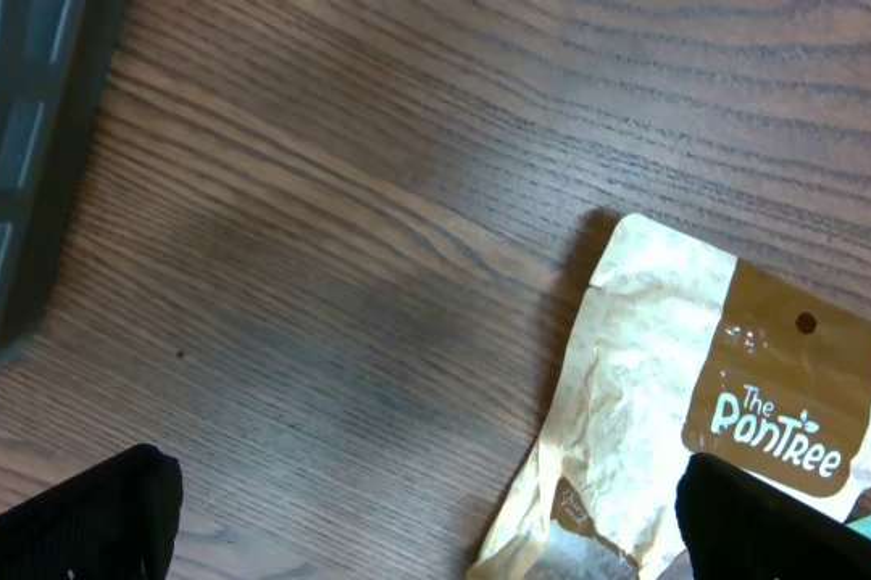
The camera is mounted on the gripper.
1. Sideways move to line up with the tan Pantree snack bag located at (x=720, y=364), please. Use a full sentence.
With respect to the gripper tips, the lateral displacement of the tan Pantree snack bag located at (x=720, y=364) is 9.9 centimetres to the right.
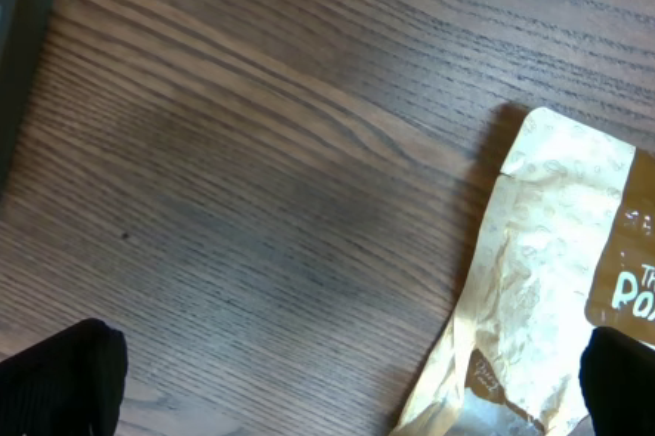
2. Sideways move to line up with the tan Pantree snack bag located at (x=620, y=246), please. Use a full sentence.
With respect to the gripper tips, the lateral displacement of the tan Pantree snack bag located at (x=620, y=246) is 9.9 centimetres to the right.
